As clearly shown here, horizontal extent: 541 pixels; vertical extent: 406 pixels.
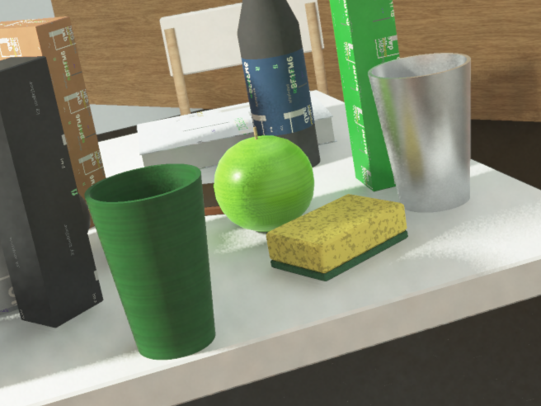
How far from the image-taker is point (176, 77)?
9.021 ft

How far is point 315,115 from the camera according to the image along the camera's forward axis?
108.1cm

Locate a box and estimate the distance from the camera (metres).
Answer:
(31, 188), 0.707 metres

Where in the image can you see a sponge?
[336, 236]

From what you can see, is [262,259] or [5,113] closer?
[5,113]

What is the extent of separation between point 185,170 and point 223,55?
212.1cm

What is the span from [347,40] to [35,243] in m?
0.324

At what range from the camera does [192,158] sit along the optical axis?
3.476 feet

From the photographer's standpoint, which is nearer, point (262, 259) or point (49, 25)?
point (262, 259)

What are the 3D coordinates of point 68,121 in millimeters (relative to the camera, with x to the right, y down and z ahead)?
(-180, -72, 907)

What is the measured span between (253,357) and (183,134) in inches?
18.53

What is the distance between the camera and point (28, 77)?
2.290 feet

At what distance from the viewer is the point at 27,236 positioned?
0.714 m

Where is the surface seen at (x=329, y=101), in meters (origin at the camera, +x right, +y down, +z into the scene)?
(0.072, -0.123, 1.247)

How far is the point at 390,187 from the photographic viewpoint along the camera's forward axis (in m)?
0.905

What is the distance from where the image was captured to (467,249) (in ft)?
2.450

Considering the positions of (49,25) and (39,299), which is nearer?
(39,299)

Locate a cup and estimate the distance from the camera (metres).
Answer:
(426, 127), 0.799 metres

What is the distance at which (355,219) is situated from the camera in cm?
76.2

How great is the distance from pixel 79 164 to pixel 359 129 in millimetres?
252
